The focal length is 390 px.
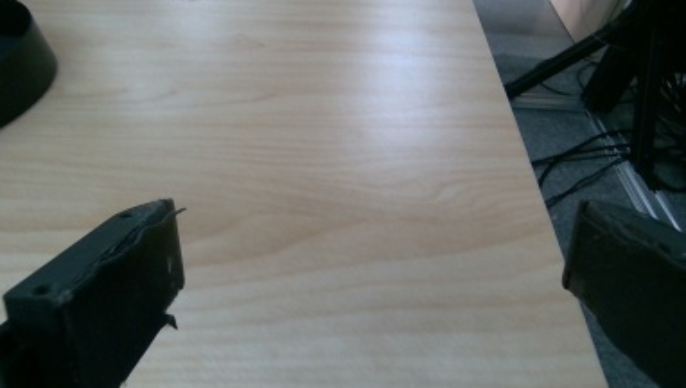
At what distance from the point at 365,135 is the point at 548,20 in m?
1.932

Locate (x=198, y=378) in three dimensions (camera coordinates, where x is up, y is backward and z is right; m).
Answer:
(-0.066, -0.140, -0.052)

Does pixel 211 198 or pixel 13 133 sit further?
pixel 13 133

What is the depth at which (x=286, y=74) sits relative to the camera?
267 mm

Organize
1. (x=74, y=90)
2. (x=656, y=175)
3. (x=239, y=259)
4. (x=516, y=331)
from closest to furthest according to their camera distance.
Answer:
(x=516, y=331) < (x=239, y=259) < (x=74, y=90) < (x=656, y=175)

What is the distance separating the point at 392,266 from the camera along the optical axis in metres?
0.170

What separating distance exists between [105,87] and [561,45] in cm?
181.0

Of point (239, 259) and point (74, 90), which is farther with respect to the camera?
point (74, 90)

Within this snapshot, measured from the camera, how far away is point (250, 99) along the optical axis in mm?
249

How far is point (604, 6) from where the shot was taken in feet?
4.750

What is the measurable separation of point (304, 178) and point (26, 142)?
164 mm

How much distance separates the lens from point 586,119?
4.242 ft

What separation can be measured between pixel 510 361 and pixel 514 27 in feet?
6.196

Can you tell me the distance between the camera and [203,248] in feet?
0.577

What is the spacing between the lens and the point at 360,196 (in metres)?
0.196

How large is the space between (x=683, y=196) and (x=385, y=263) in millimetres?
1292

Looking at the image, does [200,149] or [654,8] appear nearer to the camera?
[200,149]

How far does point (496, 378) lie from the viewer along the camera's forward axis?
0.141 m

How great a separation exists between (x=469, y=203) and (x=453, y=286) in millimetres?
47

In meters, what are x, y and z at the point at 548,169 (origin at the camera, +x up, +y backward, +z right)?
(0.071, -1.144, 0.603)

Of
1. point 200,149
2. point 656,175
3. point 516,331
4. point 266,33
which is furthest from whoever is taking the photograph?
point 656,175

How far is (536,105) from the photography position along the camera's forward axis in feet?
4.408

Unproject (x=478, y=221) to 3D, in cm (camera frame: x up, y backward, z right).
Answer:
(-1.3, -18.6, 6.5)
